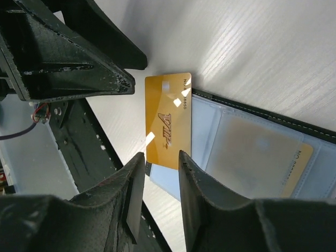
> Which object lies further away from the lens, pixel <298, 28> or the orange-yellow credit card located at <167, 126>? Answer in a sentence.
That's the orange-yellow credit card located at <167, 126>.
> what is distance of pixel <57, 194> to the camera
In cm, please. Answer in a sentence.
It's about 40.7 centimetres away.
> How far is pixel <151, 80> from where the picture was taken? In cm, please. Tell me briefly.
Estimated at 19.9 centimetres.
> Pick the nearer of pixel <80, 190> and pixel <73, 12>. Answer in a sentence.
I'd say pixel <73, 12>.
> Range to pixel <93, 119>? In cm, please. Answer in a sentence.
It's 30.1 centimetres away.
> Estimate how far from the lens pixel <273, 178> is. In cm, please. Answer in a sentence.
It's 13.7 centimetres away.
